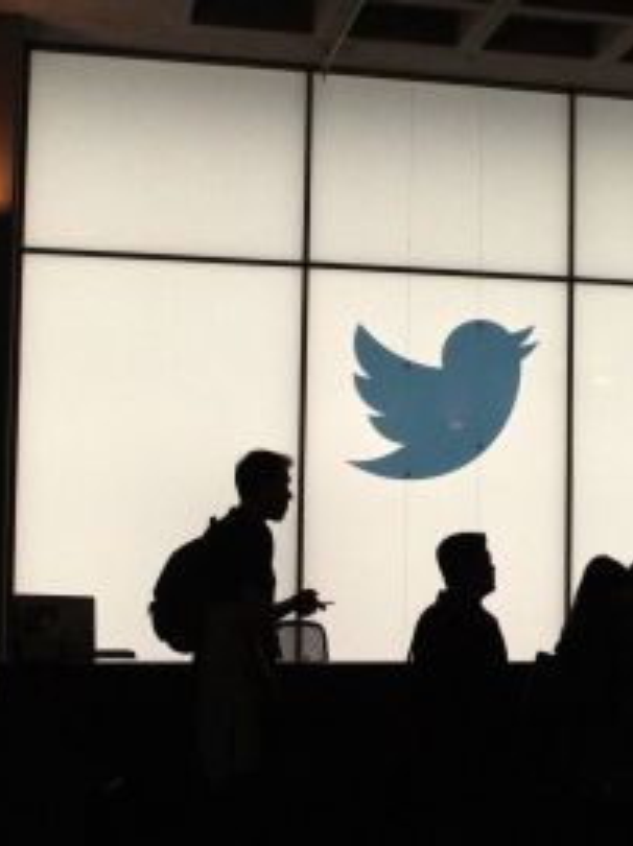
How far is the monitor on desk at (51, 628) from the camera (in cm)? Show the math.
Edge pixels: (6, 628), (95, 628)
Real size ≈ 36.0 cm
Apparent size = 95 − 6 = 89 px
Focal length ≈ 1760 px
Depth = focal length × real size ÷ apparent size = 1760 × 36.0 ÷ 89 = 711.9 cm
